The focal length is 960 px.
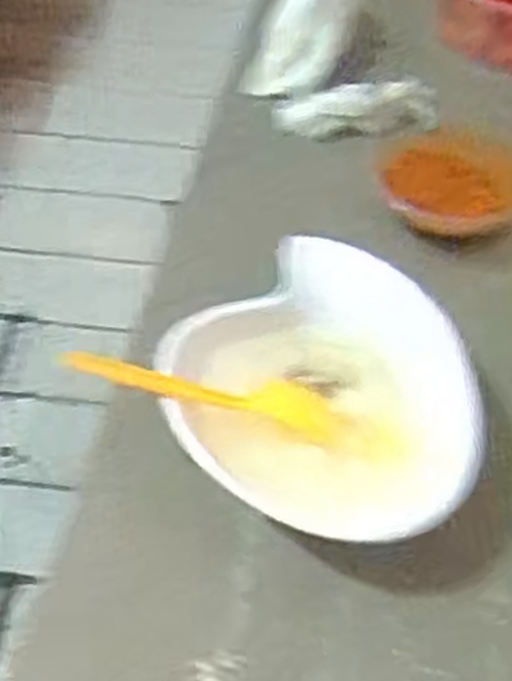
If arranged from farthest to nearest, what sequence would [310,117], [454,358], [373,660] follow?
1. [310,117]
2. [454,358]
3. [373,660]

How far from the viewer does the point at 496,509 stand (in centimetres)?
40.5

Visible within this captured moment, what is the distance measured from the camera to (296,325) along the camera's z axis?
0.434 metres

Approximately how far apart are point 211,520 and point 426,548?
0.089m

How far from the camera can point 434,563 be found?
395mm

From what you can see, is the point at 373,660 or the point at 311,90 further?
the point at 311,90

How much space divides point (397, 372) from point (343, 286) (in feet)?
0.149

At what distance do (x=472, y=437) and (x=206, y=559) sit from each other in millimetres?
123

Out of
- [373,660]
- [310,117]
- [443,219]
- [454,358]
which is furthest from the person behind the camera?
[310,117]

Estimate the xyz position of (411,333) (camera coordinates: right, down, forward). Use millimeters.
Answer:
(68, -3, 426)

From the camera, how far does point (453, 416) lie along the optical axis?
1.358ft

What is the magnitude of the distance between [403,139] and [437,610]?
26.7cm

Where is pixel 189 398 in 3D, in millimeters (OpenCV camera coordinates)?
(-27, 24, 388)

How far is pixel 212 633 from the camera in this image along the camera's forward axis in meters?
0.377

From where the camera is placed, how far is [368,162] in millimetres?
540

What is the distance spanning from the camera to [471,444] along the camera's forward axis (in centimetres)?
41.0

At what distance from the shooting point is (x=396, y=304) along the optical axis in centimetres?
42.9

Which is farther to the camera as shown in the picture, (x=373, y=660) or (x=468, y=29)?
(x=468, y=29)

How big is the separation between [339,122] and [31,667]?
33.4cm

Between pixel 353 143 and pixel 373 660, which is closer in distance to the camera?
pixel 373 660

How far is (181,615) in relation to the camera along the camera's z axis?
38.0 cm

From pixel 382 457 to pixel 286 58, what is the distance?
273mm

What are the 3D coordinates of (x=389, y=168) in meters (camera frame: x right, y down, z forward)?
(0.072, -0.093, 0.531)
